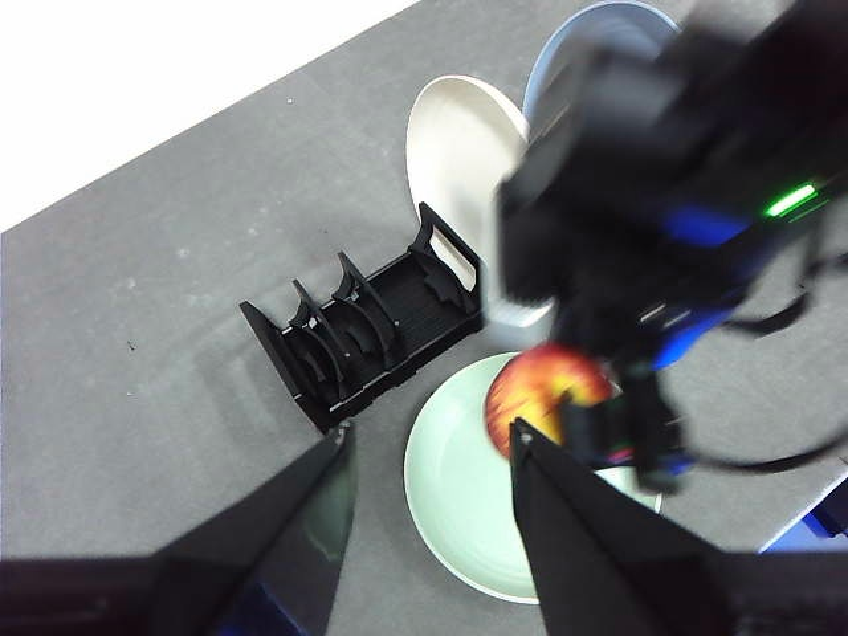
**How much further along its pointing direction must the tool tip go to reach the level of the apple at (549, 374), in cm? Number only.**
15.0

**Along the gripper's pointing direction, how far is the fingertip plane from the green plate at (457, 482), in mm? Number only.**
307

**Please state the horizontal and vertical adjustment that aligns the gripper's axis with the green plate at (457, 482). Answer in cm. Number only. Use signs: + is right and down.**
2.0, 23.2

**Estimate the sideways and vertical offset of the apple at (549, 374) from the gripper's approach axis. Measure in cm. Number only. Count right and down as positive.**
5.6, 5.6

